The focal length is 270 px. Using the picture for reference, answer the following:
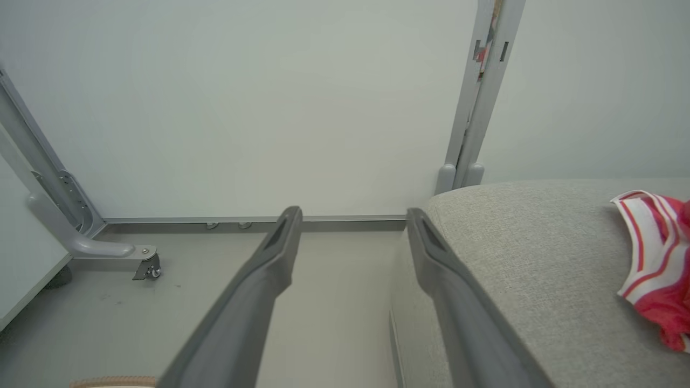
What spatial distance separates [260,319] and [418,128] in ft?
1.884

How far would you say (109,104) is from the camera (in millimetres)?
546

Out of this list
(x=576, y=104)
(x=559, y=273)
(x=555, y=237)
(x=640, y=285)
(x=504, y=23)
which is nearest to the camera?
(x=640, y=285)

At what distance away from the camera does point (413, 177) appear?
65.5 cm

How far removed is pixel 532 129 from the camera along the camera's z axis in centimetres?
58.2

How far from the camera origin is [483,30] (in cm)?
47.9

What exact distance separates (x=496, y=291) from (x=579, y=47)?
1.762 feet

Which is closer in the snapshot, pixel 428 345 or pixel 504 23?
pixel 428 345

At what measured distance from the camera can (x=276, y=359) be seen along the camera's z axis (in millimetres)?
500

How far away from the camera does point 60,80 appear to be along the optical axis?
1.681 ft

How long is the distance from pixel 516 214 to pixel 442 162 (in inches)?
13.63

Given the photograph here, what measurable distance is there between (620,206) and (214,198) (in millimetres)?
758

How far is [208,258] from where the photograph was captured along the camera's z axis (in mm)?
709

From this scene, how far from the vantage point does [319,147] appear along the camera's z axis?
60.9 centimetres

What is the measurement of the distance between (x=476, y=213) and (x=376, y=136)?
1.065ft

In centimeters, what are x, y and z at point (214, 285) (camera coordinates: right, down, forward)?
(-31.8, 22.8, 63.9)

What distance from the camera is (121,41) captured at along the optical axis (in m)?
0.476

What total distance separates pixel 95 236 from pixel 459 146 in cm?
101.6

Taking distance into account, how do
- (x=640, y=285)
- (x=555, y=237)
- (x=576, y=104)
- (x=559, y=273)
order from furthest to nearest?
(x=576, y=104) → (x=555, y=237) → (x=559, y=273) → (x=640, y=285)

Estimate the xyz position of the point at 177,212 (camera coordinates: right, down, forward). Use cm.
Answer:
(-46.1, 5.6, 71.6)

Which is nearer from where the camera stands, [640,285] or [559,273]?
[640,285]

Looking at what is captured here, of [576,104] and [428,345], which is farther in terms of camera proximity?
[576,104]

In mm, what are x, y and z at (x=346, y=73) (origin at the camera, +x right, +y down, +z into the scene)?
(3, -234, 518)
